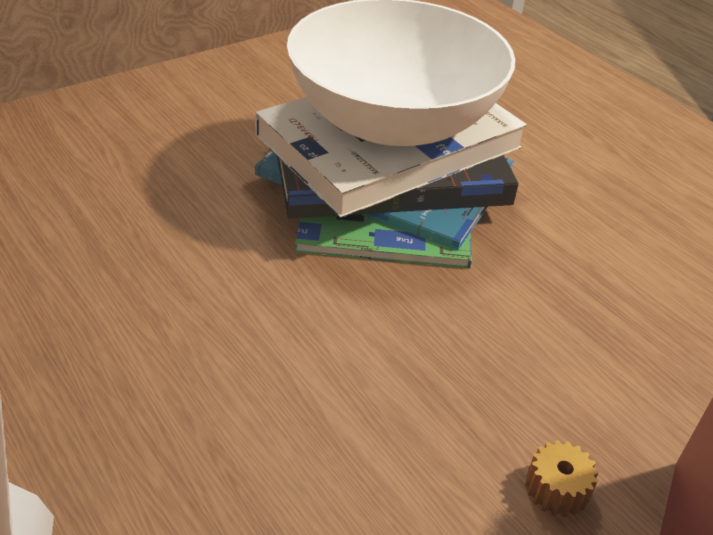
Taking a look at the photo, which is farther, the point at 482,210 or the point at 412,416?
the point at 482,210

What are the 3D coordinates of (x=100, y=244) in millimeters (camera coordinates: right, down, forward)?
(-214, -19, 686)

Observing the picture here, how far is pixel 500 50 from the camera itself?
0.71 m

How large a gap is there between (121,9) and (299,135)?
29.2 centimetres

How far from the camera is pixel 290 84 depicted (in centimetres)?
89.9

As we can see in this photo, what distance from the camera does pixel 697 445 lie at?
50.1 cm

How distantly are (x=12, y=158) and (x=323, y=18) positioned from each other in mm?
318

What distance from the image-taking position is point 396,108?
615 mm

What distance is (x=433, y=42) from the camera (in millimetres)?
761

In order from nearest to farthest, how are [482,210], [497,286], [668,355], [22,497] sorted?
1. [22,497]
2. [668,355]
3. [497,286]
4. [482,210]

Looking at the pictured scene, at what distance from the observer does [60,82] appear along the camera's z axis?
0.86 m

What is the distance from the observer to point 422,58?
765mm

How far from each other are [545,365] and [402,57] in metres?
0.32

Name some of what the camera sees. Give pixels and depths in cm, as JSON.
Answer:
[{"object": "gear", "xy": [561, 478], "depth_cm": 51.5}, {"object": "bowl", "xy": [399, 69], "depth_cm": 76.7}]

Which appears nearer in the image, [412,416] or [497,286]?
[412,416]

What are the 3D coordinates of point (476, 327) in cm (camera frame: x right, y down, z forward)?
(9.4, 4.7, 64.2)

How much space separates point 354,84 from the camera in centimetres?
75.3

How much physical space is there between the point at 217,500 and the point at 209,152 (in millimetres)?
382
